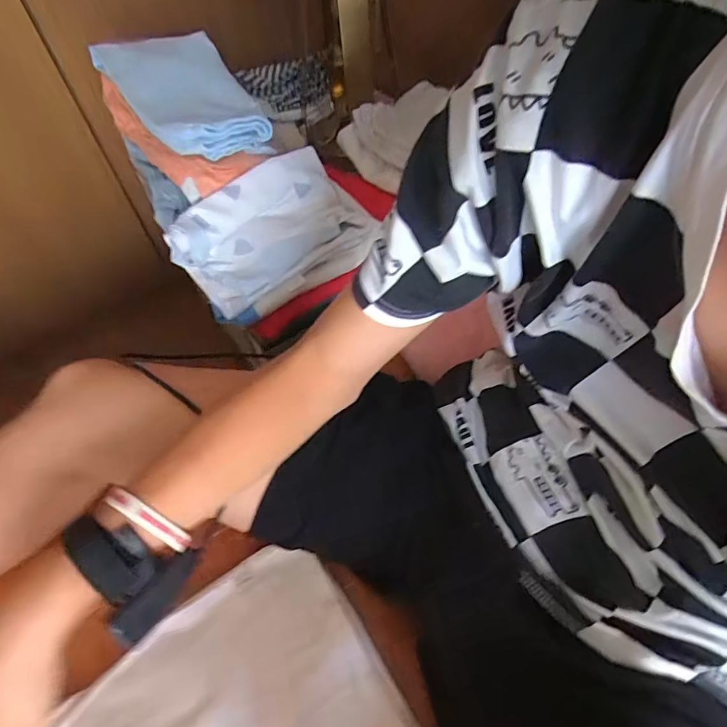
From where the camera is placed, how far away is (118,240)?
156.9 cm

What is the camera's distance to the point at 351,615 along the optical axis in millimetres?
435

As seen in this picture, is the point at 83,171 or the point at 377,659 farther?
the point at 83,171

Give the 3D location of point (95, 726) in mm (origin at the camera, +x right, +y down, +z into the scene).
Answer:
(-231, 313, 391)

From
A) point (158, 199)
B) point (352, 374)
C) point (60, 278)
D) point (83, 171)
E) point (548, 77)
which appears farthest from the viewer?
point (60, 278)

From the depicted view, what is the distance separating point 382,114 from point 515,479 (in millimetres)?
607

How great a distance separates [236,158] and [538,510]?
21.39 inches

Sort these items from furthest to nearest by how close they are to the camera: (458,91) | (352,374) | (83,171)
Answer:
(83,171) > (352,374) > (458,91)

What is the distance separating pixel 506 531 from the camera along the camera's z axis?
1.117 feet

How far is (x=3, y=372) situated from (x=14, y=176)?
0.624m

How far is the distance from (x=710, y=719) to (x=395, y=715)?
0.765 feet

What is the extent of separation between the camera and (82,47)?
2.650ft

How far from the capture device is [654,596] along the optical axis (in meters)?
0.294

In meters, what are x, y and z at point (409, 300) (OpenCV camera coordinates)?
(0.032, -0.044, 0.316)

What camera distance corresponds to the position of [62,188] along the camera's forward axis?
134.1cm

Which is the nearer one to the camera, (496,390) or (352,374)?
(352,374)

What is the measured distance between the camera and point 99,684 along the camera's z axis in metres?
0.410

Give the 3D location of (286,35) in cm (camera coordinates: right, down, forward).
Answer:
(-17.0, -72.4, 100.3)

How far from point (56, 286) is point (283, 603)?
5.626 feet

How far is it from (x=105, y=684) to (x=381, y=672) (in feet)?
0.815

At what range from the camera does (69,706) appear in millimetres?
398

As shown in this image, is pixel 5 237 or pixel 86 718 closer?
pixel 86 718

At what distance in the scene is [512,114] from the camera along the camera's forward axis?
0.720 feet
